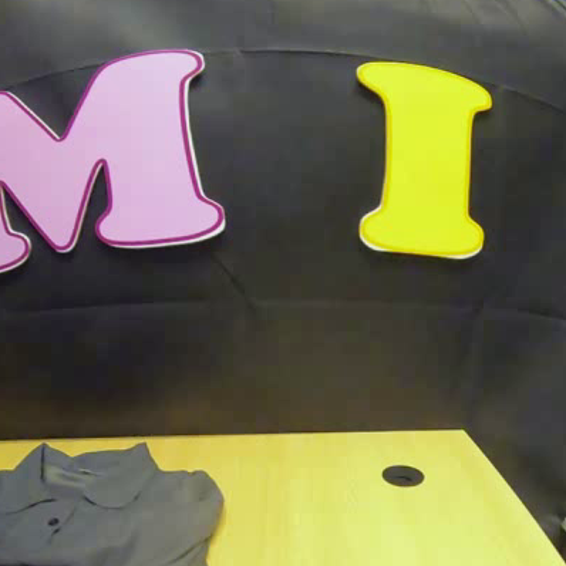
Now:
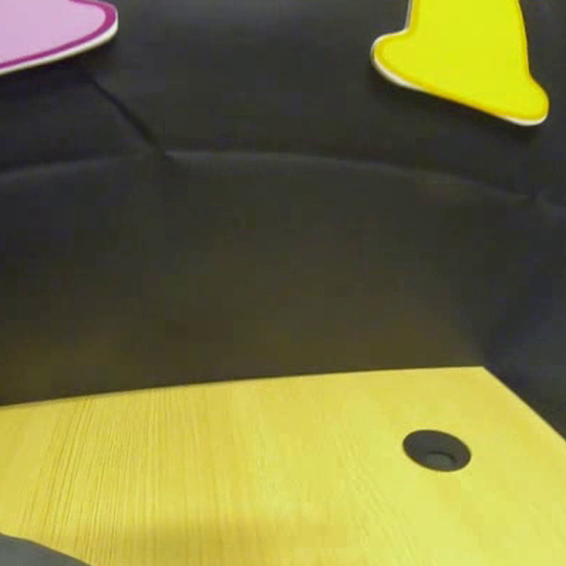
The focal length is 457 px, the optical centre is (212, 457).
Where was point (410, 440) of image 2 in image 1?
[387, 471]
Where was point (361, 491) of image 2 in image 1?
[346, 488]
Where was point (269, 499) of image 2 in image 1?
[293, 488]
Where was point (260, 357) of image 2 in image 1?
[305, 416]
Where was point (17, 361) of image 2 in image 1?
[162, 407]
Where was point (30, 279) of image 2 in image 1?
[176, 361]
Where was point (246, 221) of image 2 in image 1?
[295, 338]
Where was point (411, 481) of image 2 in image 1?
[377, 486]
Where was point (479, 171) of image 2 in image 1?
[437, 298]
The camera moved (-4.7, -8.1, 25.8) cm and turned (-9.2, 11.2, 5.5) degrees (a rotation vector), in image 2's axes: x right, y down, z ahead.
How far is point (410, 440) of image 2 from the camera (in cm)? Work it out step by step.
In image 1: (387, 471)
Lens distortion: too large to triangulate
Estimated depth ~ 33.4 cm
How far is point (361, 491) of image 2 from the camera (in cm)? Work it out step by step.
In image 1: (346, 488)
Lens distortion: too large to triangulate
Estimated depth ~ 29.4 cm
